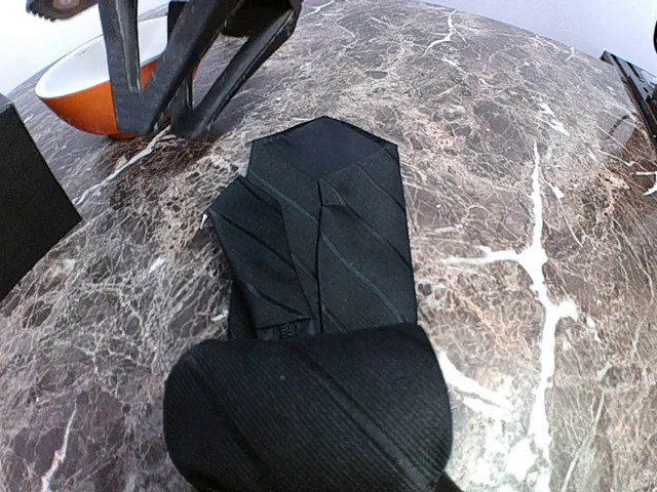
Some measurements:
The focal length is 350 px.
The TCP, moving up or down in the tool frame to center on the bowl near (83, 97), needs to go 100 millimetres up.
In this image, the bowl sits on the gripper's left.
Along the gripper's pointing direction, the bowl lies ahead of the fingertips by 101 millimetres.
